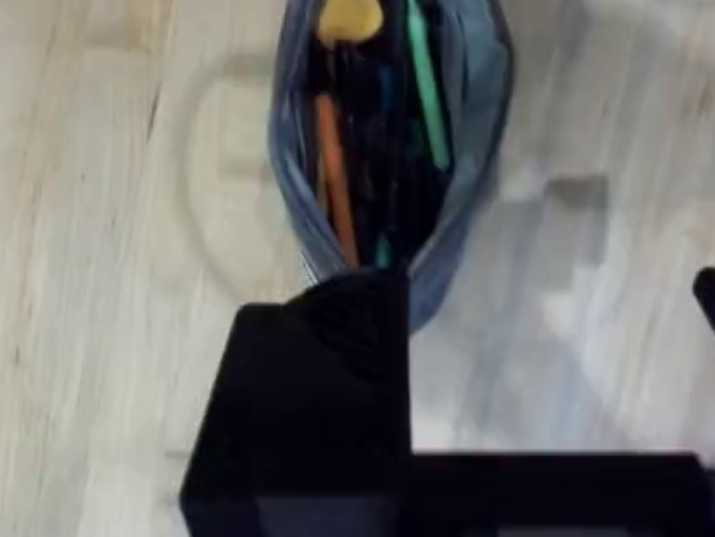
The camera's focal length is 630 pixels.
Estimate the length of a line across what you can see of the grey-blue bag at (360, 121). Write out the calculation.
Physical size ≈ 10.9 cm
Endpoints: (271, 102), (495, 152)
Apparent size = √((495 - 271)² + (152 - 102)²) = 230 px
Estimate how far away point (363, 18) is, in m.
0.349
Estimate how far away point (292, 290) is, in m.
0.398
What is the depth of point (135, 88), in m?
0.378
